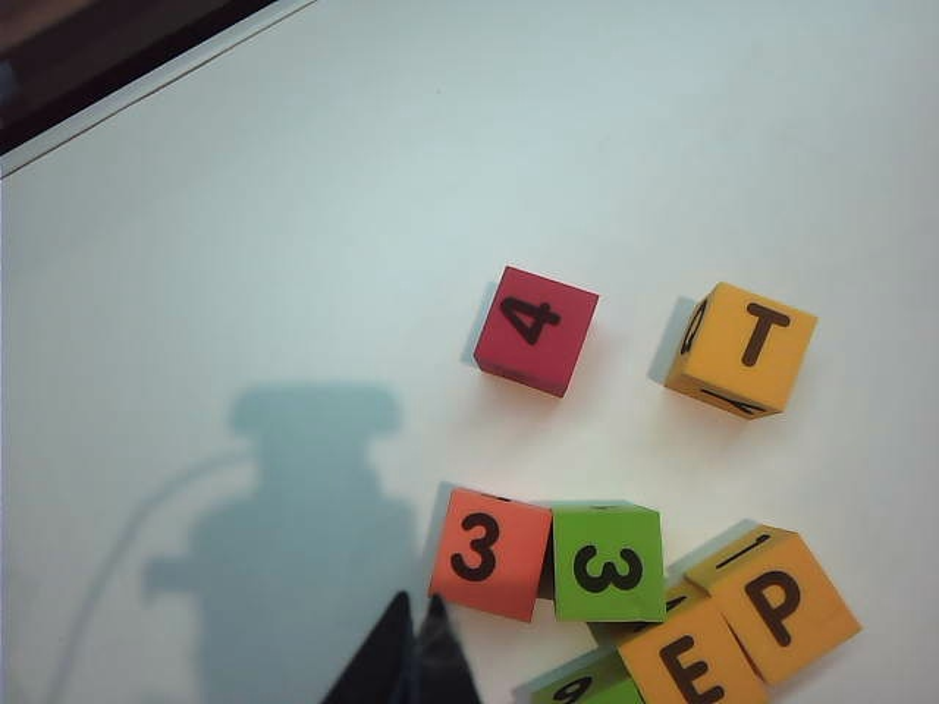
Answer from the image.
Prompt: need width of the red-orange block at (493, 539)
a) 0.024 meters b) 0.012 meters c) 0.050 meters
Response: c) 0.050 meters

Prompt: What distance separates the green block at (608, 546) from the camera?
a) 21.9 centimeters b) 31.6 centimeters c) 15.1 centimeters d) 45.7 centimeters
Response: b) 31.6 centimeters

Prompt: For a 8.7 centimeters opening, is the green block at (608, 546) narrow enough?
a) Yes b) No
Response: a) Yes

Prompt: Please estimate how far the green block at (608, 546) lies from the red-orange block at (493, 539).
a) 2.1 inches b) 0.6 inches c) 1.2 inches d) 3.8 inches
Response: a) 2.1 inches

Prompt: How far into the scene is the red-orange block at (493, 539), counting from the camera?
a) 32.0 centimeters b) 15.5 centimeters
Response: a) 32.0 centimeters

